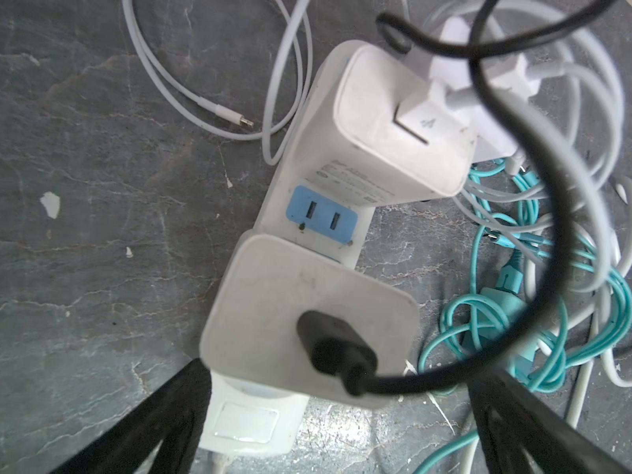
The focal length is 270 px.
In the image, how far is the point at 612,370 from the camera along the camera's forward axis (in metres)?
0.229

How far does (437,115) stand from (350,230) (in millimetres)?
71

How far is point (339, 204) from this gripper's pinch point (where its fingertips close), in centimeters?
7.0

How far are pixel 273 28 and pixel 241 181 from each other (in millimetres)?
82

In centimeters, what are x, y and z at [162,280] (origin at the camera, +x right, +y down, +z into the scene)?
(-7.3, 1.9, 13.6)

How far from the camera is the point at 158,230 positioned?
13.5 cm

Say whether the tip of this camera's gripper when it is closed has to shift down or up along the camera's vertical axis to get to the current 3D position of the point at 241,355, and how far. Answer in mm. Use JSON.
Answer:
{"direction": "up", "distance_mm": 21}

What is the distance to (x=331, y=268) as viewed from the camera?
6.8 cm

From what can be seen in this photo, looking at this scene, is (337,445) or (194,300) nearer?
(194,300)

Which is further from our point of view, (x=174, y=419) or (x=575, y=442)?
(x=174, y=419)

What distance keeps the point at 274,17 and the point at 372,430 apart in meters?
0.236

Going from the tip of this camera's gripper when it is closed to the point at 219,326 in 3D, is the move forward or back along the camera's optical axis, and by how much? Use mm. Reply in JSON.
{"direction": "back", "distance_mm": 33}

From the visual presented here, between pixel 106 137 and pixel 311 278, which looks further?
pixel 106 137

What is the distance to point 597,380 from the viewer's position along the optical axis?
0.764 ft

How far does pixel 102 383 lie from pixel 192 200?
0.280 feet

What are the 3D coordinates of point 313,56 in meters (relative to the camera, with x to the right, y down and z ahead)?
(-0.001, -0.099, 0.152)

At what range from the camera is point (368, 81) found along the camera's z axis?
67 mm

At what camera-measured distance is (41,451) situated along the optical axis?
0.127 metres

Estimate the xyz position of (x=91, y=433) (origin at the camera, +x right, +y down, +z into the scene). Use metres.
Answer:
(-0.098, 0.080, 0.131)

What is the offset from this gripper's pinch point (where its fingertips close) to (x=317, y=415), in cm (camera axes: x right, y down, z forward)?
(-0.7, 5.0, 6.3)

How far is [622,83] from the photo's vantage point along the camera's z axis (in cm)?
23.8

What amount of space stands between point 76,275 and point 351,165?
0.129 meters

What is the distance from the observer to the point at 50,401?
0.127 meters

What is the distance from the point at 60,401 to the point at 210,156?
0.118m

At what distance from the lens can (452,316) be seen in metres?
0.184

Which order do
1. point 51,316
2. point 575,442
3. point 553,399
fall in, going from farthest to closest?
1. point 553,399
2. point 51,316
3. point 575,442

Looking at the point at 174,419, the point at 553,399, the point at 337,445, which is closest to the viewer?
the point at 174,419
